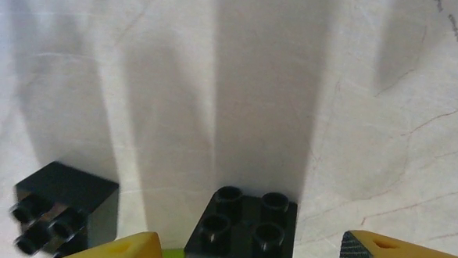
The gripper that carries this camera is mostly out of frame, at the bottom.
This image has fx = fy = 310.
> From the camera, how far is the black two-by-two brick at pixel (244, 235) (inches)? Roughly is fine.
Looks like 4 in.
